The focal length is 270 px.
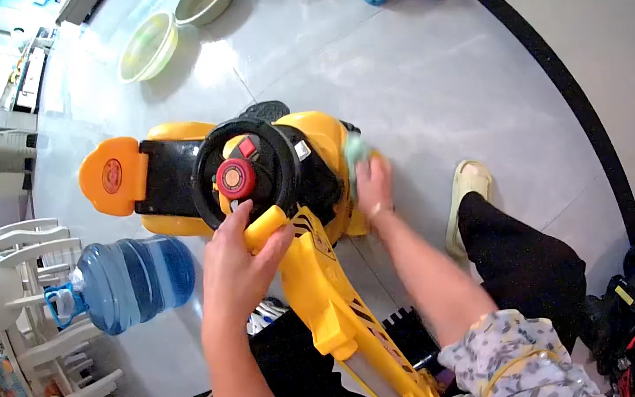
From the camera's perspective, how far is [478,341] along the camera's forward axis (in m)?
0.207

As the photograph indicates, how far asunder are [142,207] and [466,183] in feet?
2.573

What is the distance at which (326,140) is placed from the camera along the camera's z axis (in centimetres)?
51.0

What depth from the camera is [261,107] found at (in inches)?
27.38

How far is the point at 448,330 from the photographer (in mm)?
270

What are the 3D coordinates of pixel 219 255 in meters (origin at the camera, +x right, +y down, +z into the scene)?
(-0.092, 0.051, 0.235)

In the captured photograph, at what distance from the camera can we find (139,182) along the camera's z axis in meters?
0.556

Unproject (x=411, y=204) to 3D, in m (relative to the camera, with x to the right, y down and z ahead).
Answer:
(0.238, 0.014, 0.655)

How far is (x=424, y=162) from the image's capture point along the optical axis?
64.6 cm

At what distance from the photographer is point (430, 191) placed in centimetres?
64.0

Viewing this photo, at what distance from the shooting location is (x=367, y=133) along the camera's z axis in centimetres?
69.6

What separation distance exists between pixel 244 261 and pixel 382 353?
0.171 metres

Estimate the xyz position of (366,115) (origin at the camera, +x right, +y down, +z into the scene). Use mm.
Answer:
(126, -226, 697)

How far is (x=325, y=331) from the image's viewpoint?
238 millimetres
